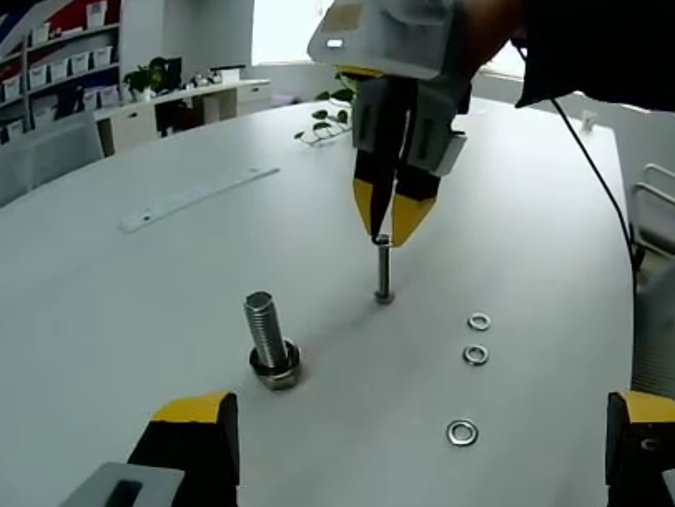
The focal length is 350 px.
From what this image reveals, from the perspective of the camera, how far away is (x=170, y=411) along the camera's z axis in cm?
8.9

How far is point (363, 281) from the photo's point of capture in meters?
0.328

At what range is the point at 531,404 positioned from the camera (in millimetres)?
195

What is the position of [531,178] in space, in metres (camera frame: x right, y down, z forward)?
(0.364, -0.145, 0.585)

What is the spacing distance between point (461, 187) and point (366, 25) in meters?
0.441

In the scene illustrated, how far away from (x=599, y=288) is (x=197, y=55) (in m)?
6.278

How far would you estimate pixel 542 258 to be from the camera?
0.348 m

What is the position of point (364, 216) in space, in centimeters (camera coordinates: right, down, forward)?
(2.1, -2.8, 27.0)

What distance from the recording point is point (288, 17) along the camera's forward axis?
3.436 m

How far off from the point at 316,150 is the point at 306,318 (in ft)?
1.715

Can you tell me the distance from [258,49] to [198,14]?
1951 millimetres

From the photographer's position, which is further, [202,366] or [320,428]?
[202,366]

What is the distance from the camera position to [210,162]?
0.701 metres

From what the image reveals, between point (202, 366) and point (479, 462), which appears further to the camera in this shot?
point (202, 366)

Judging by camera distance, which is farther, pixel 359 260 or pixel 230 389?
pixel 359 260

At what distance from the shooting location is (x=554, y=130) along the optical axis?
3.567ft

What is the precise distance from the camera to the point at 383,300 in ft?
0.982

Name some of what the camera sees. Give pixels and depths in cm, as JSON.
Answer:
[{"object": "large bolt", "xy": [266, 334], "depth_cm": 20.9}]
